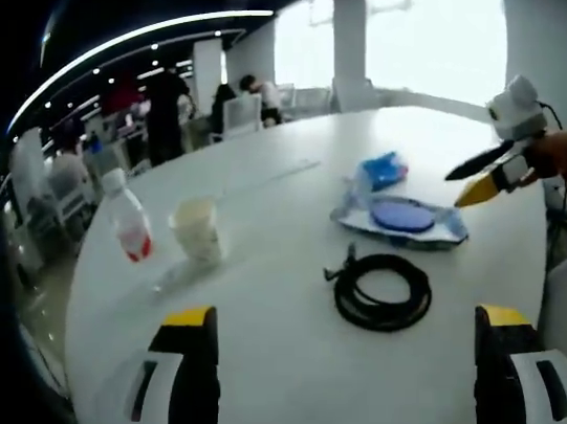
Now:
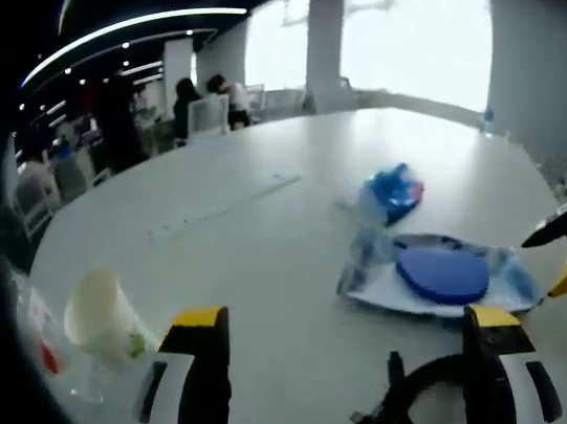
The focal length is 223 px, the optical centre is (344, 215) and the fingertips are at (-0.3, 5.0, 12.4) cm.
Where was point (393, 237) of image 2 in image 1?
[374, 196]
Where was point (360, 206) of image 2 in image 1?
[355, 179]
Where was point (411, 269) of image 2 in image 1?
[379, 213]
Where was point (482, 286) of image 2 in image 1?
[427, 225]
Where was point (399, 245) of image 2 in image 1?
[376, 201]
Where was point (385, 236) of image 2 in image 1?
[368, 196]
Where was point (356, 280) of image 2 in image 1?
[342, 214]
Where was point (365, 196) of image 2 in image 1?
[359, 172]
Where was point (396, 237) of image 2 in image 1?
[376, 196]
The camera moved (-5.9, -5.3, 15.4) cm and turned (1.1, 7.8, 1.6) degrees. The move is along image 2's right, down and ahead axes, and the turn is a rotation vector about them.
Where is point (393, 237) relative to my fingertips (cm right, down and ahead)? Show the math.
In image 1: (374, 196)
Lens distortion: small
Without the rotation = (374, 196) rotated by (-1.1, -7.8, -1.6) degrees = (343, 200)
Shift in x = 343 − 393 = -50 px
Pixels from centre = 343 − 344 = -1 px
Depth = (focal length × move right − pixels from centre × move ahead) / shift = (223 × (-5.9) − (-1) × 15.4) / (-50) = (-1315.7 − (-15.4)) / (-50) = -1300.3 / (-50) = 26.0 cm
Right of the camera ≈ 5.9 cm
Down from the camera ≈ 2.5 cm
Offset = (right, down, depth) − fingertips = (5.9, 2.5, 26.0) − (-0.3, 5.0, 12.4) = (6.2, -2.5, 13.6) cm
If I closed now, would that point be between the fingertips? no
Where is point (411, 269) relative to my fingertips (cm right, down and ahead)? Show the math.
In image 1: (379, 213)
Lens distortion: small
Without the rotation = (379, 213) rotated by (-1.1, -7.8, -1.6) degrees = (348, 217)
Shift in x = 348 − 411 = -63 px
Pixels from centre = 348 − 344 = 4 px
Depth = (focal length × move right − pixels from centre × move ahead) / shift = (223 × (-5.9) − 4 × 15.4) / (-63) = (-1315.7 − 61.6) / (-63) = -1377.3 / (-63) = 21.9 cm
Right of the camera ≈ 7.0 cm
Down from the camera ≈ 5.6 cm
Offset = (right, down, depth) − fingertips = (7.0, 5.6, 21.9) − (-0.3, 5.0, 12.4) = (7.3, 0.6, 9.5) cm
If I closed now, would that point be between the fingertips? no
